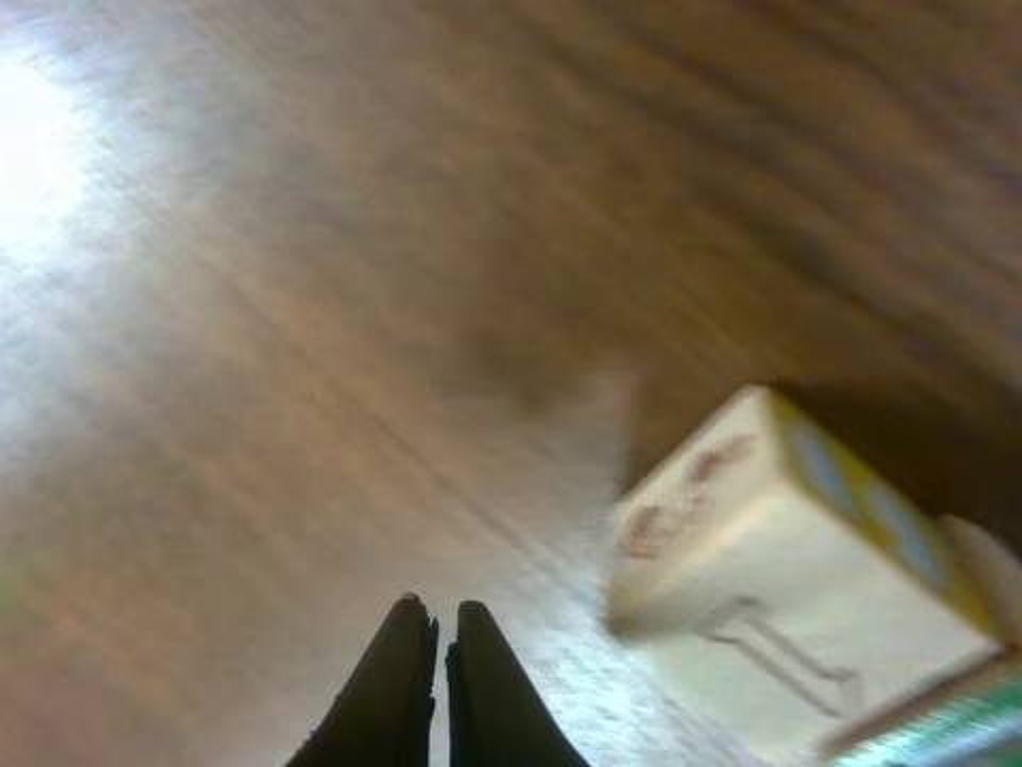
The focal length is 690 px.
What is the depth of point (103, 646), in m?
0.168
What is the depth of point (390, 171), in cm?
10.4
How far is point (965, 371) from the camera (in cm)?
9.0
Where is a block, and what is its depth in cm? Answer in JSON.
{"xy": [795, 604], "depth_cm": 7.7}
